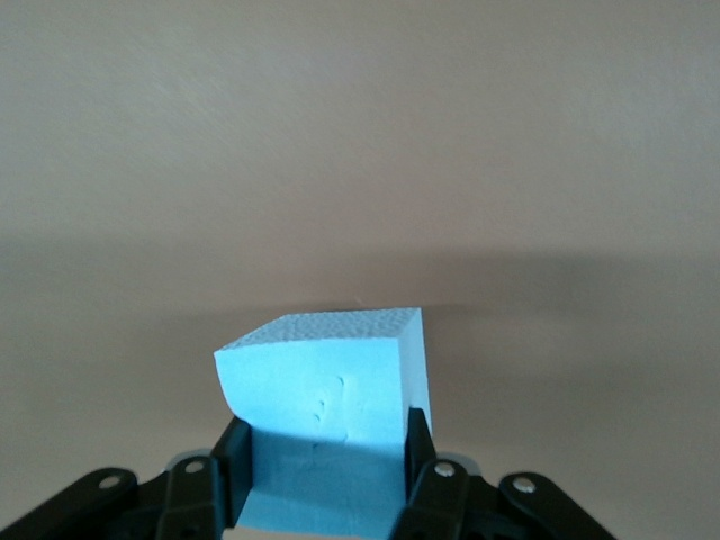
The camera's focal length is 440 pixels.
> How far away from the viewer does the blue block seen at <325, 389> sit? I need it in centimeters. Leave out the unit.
13.3
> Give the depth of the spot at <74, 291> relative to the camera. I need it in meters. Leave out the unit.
0.220
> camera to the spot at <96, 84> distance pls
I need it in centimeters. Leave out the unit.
20.0
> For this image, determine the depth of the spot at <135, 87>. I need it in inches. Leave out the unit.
7.8
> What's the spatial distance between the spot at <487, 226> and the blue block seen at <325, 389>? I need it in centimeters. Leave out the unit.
11.6
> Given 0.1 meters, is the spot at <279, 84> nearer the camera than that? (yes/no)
no
